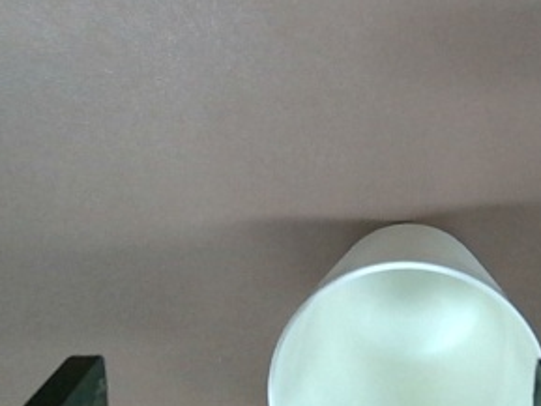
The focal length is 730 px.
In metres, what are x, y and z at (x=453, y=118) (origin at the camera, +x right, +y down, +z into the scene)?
(0.068, -0.031, 0.263)

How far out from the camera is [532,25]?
25.1cm

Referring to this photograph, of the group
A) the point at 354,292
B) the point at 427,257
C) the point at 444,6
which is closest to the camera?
the point at 427,257

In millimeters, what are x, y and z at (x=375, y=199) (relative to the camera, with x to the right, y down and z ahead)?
(40, -2, 275)

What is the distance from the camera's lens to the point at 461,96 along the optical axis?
0.261m

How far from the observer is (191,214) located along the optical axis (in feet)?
0.948

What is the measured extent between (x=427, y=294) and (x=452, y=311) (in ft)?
0.037

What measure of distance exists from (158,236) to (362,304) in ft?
0.274

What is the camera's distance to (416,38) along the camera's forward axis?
0.259m

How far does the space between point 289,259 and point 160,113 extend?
0.075 meters

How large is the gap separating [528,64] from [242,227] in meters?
0.125

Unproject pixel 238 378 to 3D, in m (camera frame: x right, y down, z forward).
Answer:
(-0.012, 0.069, 0.301)

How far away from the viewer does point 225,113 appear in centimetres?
27.8

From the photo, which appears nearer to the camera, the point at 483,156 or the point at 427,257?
the point at 427,257

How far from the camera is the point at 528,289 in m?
0.272

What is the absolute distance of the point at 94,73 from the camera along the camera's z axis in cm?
28.3

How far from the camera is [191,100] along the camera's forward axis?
0.279 meters

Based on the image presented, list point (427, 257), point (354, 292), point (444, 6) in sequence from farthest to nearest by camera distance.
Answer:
point (354, 292)
point (444, 6)
point (427, 257)

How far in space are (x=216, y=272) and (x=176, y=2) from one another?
4.12 inches

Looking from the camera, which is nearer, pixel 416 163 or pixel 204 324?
pixel 416 163

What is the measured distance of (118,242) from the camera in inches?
11.67

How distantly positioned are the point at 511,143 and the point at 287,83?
0.087 meters
